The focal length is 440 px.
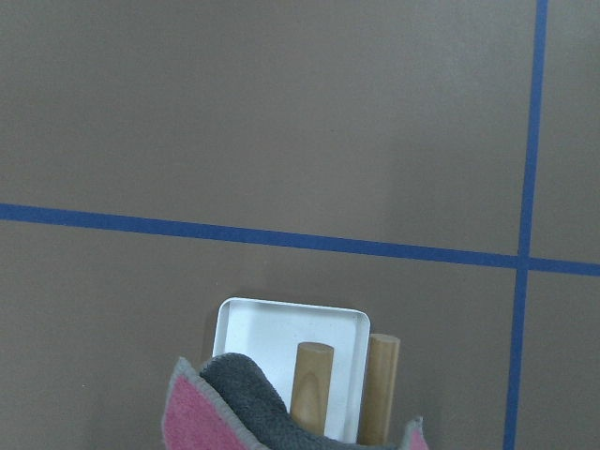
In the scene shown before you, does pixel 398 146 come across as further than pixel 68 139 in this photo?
Yes

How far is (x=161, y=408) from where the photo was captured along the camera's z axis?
0.908 feet

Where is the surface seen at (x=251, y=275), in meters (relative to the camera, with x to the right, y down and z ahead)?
(-0.032, 0.031, 0.287)

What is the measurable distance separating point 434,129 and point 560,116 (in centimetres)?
10.5

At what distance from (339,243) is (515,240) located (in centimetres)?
13.5

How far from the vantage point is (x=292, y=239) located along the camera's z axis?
29.2cm

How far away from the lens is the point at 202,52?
28.0 cm

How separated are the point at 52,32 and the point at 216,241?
0.161 meters

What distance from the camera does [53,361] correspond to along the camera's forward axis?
0.265 metres

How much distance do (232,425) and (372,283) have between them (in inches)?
6.22

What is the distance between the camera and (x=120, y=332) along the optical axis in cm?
27.2

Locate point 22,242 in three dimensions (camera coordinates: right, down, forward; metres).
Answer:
(-0.167, 0.009, 0.261)

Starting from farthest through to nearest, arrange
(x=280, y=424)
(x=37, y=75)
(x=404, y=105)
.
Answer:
(x=404, y=105) → (x=37, y=75) → (x=280, y=424)

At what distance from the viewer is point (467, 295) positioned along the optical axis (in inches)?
12.47

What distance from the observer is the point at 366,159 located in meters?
0.302

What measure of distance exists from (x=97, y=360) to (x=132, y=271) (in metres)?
0.059

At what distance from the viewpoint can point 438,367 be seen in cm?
31.3

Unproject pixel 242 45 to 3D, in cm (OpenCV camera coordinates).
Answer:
(-3.8, -11.9, 28.5)

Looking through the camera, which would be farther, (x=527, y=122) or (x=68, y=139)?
(x=527, y=122)

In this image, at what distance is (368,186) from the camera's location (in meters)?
0.302

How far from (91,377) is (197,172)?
143mm

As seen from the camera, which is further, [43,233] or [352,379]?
[352,379]

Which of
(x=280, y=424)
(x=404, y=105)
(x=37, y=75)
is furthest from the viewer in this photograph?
(x=404, y=105)
